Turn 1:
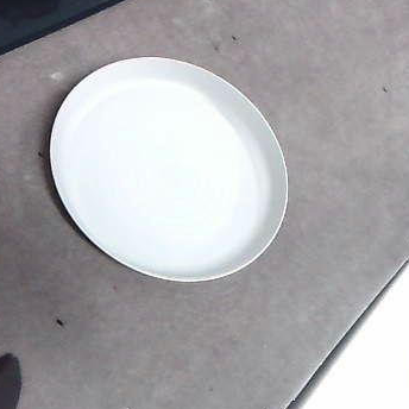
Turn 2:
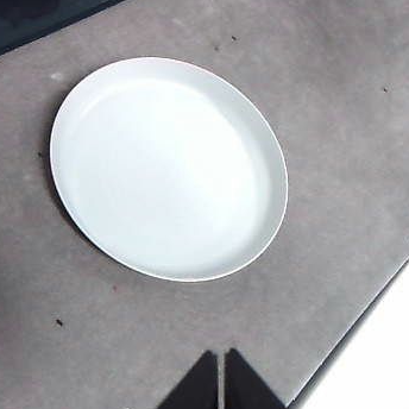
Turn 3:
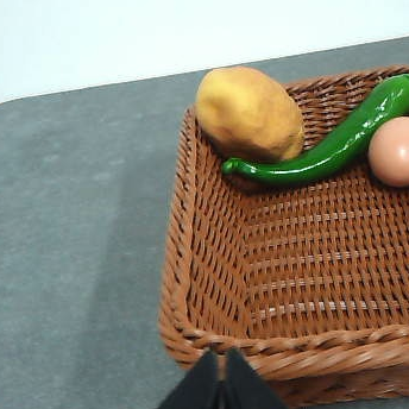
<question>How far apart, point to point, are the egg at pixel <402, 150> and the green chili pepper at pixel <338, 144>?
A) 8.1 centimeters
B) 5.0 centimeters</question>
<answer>B</answer>
